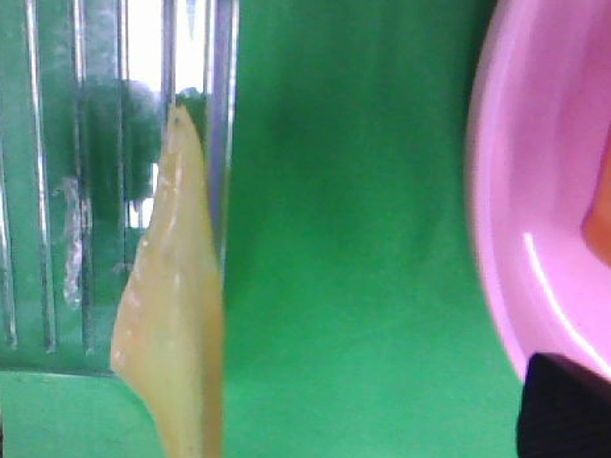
In this image, the depth of the yellow cheese slice at (180, 339) is roughly 0.150 m.
The range from the camera to point (16, 95) is 0.157 m.
Going straight from point (268, 157) to the yellow cheese slice at (180, 339) covers 0.052 m.
From where the picture was taken, point (412, 203) is about 0.175 m away.
